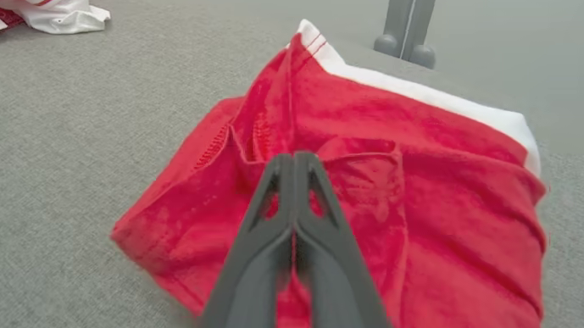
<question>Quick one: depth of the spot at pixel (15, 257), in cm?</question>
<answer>21.5</answer>
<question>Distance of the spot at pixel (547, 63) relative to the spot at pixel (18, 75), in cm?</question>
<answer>67.9</answer>
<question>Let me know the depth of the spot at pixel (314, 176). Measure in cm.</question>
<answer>9.4</answer>
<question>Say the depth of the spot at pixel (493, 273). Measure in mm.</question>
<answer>173</answer>
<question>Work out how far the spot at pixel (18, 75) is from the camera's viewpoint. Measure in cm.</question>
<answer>33.3</answer>
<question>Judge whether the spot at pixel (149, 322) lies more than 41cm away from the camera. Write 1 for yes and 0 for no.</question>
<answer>0</answer>
